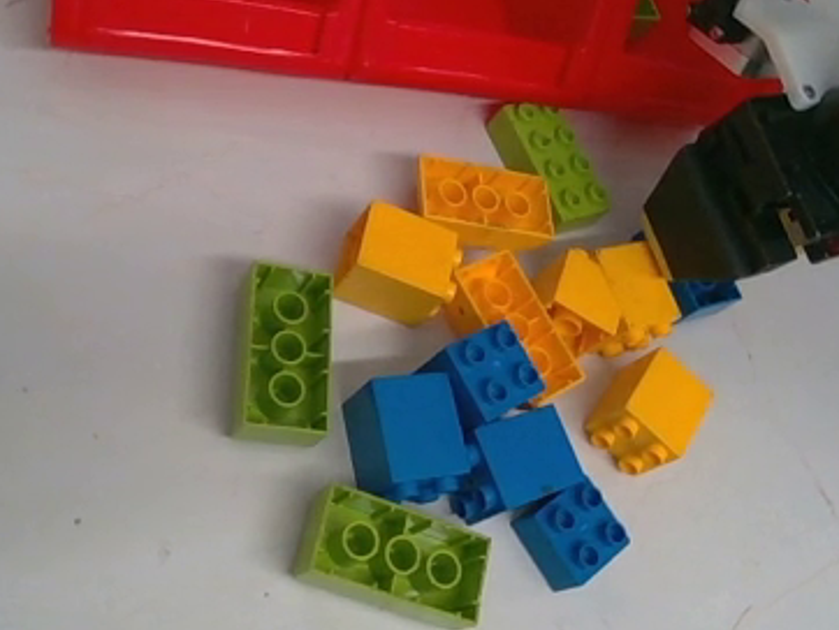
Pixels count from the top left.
Q1. Counting sideways only, which of the larger blue brick at [571, 533] or the green brick at [371, 550] sits farther from the left side of the frame?
A1. the larger blue brick

Q2. A robot computes the horizontal offset from the larger blue brick at [571, 533] to the green brick at [371, 550] in image pixels, with x increasing rightward. Is that offset negative or positive?
A2. negative

